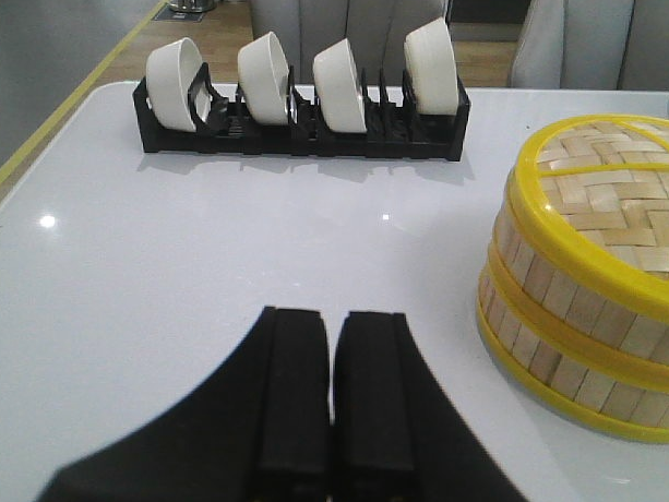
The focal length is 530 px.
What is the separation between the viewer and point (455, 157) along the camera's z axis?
673mm

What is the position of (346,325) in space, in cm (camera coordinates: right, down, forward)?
(0.2, 1.5, 11.0)

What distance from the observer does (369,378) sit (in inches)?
3.65

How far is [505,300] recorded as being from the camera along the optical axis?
1.342 ft

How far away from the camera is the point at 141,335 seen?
0.45 meters

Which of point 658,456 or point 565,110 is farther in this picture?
point 565,110

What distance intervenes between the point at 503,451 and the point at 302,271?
0.23 meters

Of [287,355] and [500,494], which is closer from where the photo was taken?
[500,494]

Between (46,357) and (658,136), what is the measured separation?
0.50 metres

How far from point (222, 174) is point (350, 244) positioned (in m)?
0.20

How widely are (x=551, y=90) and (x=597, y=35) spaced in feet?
0.70

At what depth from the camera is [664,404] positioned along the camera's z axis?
1.185 ft

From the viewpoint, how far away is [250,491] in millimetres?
69

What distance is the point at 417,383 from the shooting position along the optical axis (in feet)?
0.30

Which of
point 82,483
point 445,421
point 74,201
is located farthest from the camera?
point 74,201

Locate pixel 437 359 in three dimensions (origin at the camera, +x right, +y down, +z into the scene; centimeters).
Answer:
(8.3, 8.8, 43.8)

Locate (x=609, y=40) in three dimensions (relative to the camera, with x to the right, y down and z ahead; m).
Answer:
(0.503, -0.384, 0.972)

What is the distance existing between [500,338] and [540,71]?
0.66m

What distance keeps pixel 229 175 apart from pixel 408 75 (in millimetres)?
265

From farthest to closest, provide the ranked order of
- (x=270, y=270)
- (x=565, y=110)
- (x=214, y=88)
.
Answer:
(x=565, y=110)
(x=214, y=88)
(x=270, y=270)

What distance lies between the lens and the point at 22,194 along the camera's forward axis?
1.956ft

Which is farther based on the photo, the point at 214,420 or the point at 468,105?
the point at 468,105

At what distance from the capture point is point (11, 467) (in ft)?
1.18
